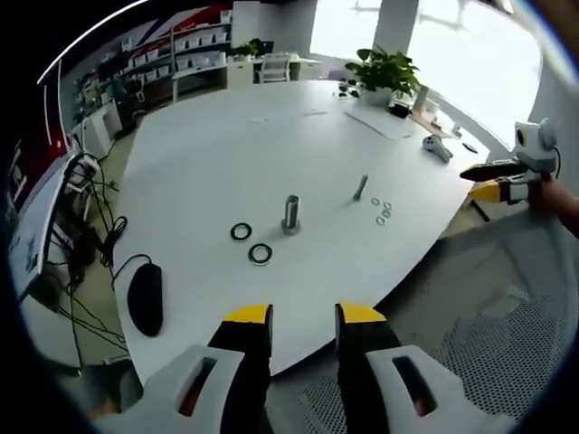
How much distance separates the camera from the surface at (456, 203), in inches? About 16.5 inches.
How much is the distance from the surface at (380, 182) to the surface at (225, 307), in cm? Just about 40.9 centimetres.
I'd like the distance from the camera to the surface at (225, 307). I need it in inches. The camera is 9.0 inches from the surface at (225, 307).
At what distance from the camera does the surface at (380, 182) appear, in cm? Somewhere near 42.2 centimetres.
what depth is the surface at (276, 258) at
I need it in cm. Maybe 28.3 centimetres.
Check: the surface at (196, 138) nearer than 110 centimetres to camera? yep
